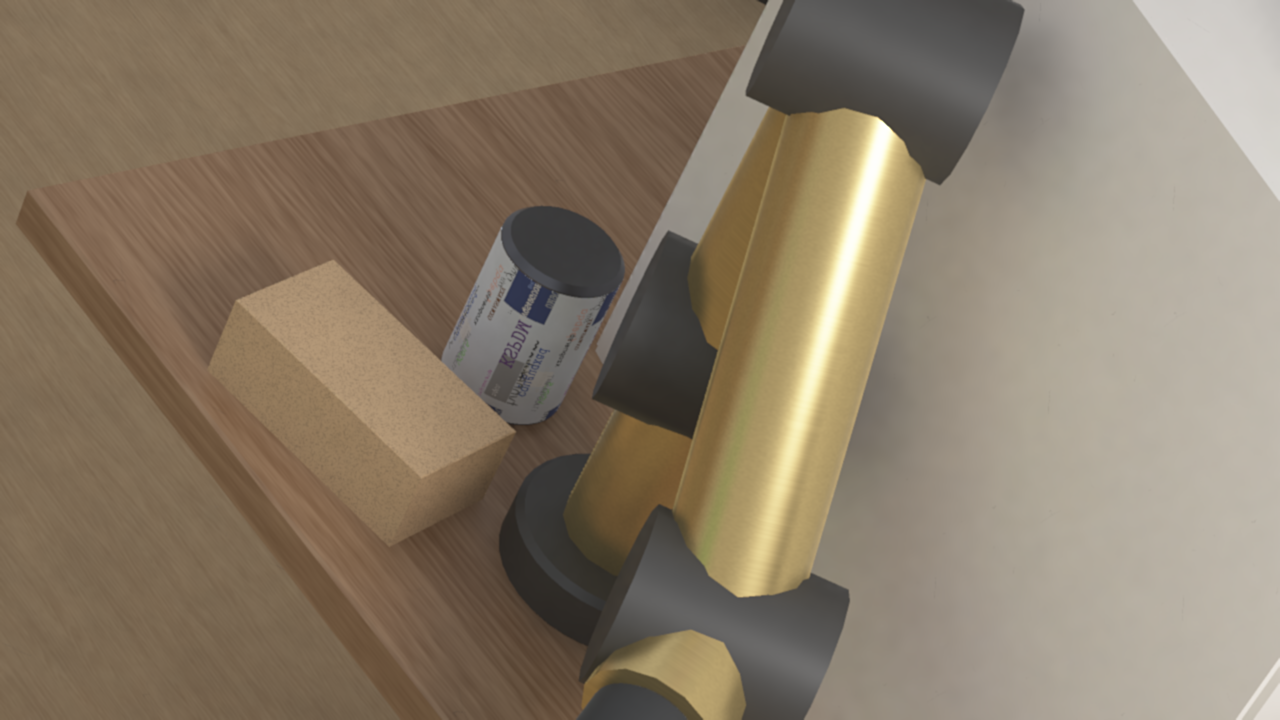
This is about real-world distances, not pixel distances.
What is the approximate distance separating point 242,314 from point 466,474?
15.0 cm

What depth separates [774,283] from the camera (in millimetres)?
1797

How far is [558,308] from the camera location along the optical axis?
80.67 inches

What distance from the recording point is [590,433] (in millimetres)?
2132

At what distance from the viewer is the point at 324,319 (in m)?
2.03

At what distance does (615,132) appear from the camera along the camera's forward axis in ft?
7.74

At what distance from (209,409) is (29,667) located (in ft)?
2.58

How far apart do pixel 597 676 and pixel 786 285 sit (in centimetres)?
21.2

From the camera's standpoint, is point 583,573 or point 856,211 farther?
point 583,573

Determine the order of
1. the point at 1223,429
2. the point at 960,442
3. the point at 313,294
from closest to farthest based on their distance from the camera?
the point at 1223,429 < the point at 960,442 < the point at 313,294

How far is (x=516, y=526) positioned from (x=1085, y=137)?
1.321ft

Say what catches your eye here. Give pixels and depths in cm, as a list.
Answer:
- box [360,401]: 199.1 cm

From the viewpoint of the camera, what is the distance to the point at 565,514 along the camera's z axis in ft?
6.61

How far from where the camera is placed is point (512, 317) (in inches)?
81.09

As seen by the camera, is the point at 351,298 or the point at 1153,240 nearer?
the point at 1153,240

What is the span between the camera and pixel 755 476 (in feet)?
5.92

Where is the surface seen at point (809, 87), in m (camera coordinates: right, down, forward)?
(0.081, -0.131, 1.775)

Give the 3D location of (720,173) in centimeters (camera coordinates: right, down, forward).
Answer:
(4.5, -10.5, 207.2)
